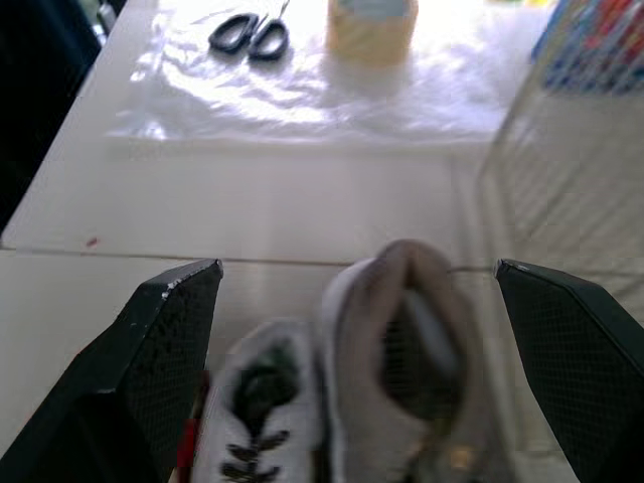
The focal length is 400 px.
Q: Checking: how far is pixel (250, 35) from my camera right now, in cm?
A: Approx. 37.2cm
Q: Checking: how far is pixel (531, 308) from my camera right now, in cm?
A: Approx. 8.5cm
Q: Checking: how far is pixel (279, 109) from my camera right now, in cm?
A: Approx. 32.9cm
